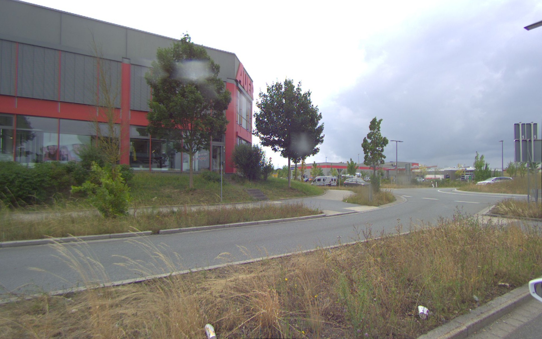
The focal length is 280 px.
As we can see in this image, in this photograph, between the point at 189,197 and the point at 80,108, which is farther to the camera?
the point at 80,108

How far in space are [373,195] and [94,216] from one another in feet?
48.8

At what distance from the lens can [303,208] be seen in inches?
464

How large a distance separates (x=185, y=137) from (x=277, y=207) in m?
7.33

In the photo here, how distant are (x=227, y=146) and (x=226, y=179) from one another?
3860 mm

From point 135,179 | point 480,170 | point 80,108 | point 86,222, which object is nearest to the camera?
point 86,222

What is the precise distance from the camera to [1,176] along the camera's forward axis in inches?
437

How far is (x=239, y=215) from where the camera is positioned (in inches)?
388

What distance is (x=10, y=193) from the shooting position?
11.3 metres

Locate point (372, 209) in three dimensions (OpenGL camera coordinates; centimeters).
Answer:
(468, -170, -1308)

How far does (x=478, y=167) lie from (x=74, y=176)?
65.9 meters

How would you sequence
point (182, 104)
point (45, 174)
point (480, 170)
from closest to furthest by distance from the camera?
point (45, 174) → point (182, 104) → point (480, 170)

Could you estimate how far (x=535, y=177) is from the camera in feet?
74.5

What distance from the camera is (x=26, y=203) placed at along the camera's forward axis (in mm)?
11816

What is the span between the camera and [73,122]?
24.3m

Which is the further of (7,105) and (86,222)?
(7,105)

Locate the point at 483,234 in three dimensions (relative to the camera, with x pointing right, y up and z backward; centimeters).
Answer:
(431, -125, -569)

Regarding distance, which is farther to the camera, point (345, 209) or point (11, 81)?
point (11, 81)

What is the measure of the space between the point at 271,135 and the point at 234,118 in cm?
737

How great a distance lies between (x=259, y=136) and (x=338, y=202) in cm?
792

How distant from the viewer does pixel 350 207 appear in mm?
13352

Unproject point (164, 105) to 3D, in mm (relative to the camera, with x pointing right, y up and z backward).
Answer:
(-6813, 3976, -17461)

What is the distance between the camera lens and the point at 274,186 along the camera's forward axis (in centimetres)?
2100
